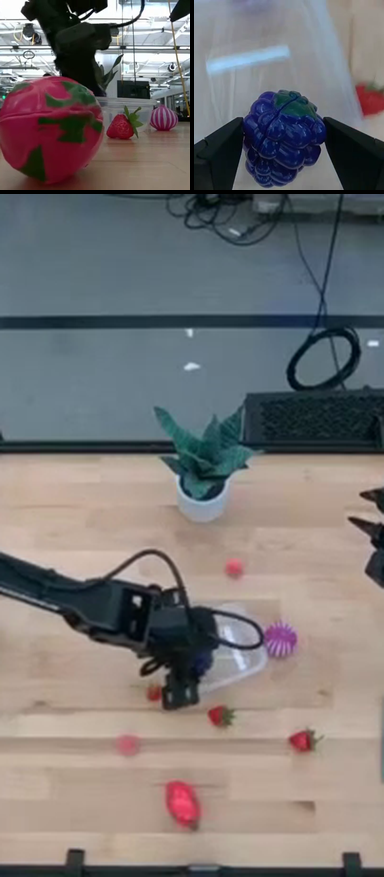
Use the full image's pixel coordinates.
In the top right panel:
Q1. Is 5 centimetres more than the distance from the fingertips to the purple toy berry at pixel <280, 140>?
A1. yes

